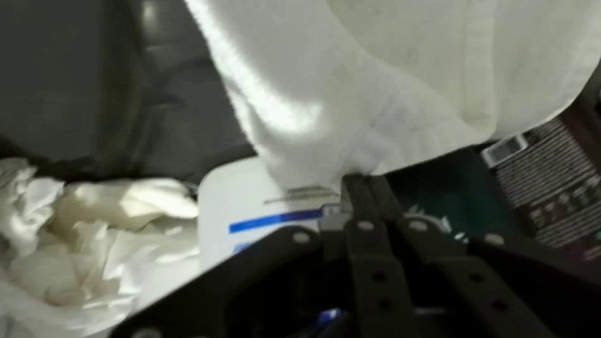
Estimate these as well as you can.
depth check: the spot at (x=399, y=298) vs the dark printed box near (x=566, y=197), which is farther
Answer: the dark printed box near (x=566, y=197)
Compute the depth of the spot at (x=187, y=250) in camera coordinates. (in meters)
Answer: roughly 0.276 meters
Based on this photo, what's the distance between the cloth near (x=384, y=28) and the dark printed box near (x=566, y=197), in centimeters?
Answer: roughly 14.4 centimeters
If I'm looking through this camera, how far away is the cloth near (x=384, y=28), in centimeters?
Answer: roughly 17.4 centimeters
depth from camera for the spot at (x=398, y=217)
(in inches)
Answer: roughly 5.3 inches
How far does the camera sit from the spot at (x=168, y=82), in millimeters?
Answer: roughly 217 millimeters
